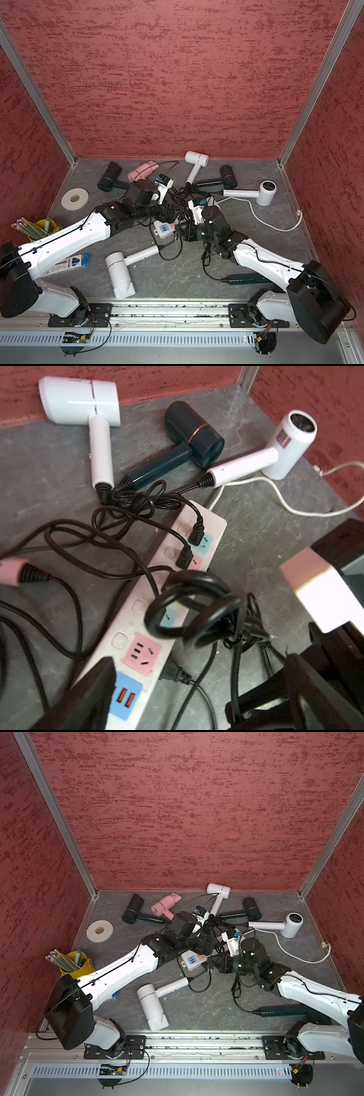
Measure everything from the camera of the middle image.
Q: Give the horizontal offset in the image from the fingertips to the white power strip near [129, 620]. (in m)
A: Left: 0.086 metres.
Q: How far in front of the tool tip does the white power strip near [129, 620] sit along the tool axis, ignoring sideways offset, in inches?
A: ~5.0 inches.
